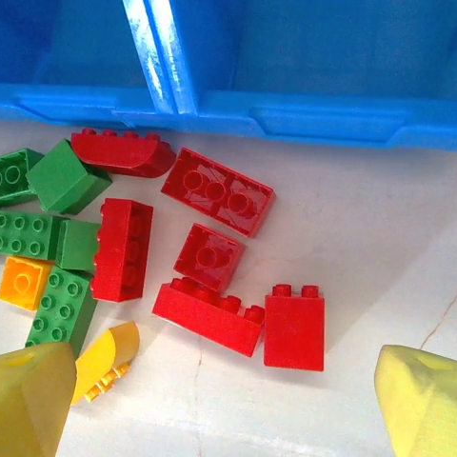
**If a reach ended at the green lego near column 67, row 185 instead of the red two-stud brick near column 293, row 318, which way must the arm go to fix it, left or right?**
right

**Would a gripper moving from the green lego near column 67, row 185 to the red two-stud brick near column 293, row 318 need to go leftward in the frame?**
no

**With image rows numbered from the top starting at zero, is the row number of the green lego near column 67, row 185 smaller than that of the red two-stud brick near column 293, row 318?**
yes

